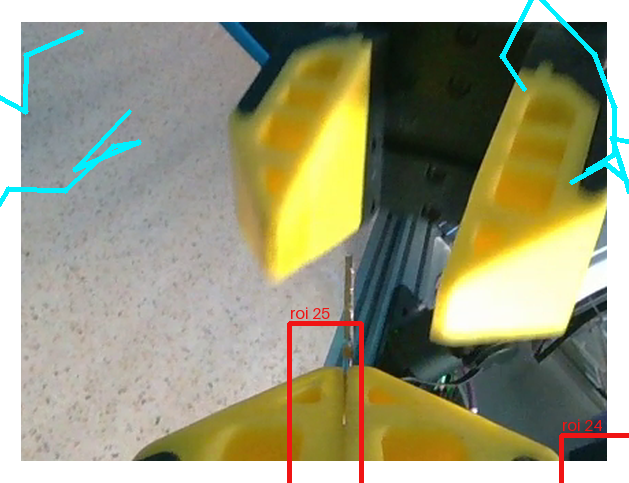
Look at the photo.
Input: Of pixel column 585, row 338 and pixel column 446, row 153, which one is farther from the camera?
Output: Pixel column 585, row 338.
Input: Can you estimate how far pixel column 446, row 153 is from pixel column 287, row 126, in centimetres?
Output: 6.1 cm.
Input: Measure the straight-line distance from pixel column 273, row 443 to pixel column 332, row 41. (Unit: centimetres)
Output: 10.4 cm.
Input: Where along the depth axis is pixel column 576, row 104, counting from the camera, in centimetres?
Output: 11.2 cm.
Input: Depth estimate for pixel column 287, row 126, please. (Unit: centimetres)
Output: 12.5 cm.
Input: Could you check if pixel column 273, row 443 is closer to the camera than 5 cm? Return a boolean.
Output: False
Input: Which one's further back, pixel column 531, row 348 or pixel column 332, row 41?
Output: Pixel column 531, row 348.
